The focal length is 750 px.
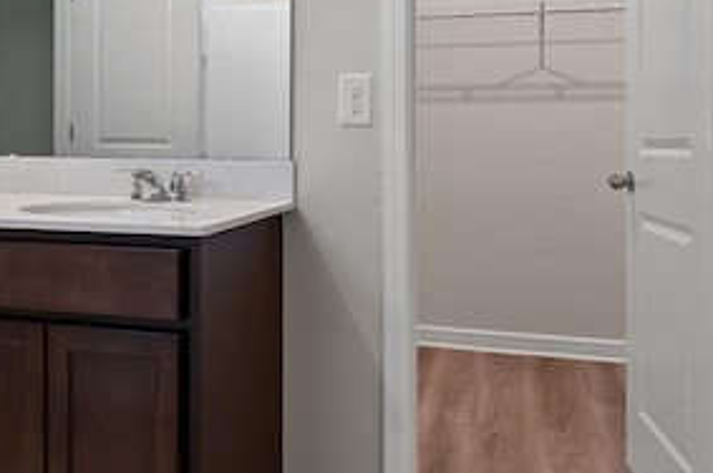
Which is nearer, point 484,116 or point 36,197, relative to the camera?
point 36,197

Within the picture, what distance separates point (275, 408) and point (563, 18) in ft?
8.45

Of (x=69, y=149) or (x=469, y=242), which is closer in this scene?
(x=69, y=149)

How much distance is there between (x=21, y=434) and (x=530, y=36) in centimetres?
298

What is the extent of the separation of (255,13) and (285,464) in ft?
3.55

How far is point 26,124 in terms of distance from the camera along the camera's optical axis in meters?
1.96

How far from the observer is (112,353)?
131 centimetres

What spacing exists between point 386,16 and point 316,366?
823 millimetres

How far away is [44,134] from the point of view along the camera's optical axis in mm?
1944

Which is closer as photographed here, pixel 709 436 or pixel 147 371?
pixel 147 371

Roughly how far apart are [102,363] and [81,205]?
1.98 ft

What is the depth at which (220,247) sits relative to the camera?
53.7 inches

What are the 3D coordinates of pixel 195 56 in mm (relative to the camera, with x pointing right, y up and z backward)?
(-407, 453, -1827)

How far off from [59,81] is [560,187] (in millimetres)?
2459

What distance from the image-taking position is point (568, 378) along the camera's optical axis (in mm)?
3407

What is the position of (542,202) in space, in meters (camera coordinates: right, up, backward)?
(0.88, 0.17, -3.68)

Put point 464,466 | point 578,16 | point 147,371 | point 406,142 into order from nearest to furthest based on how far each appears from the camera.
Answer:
point 147,371, point 406,142, point 464,466, point 578,16

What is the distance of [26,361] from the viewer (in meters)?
1.34

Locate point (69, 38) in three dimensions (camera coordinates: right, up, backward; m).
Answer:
(-0.77, 0.53, -1.93)

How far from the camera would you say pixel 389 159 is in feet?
5.58

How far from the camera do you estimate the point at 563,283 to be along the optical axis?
12.1 feet

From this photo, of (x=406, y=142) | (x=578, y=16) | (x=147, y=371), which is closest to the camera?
(x=147, y=371)

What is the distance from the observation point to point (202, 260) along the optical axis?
4.22 ft
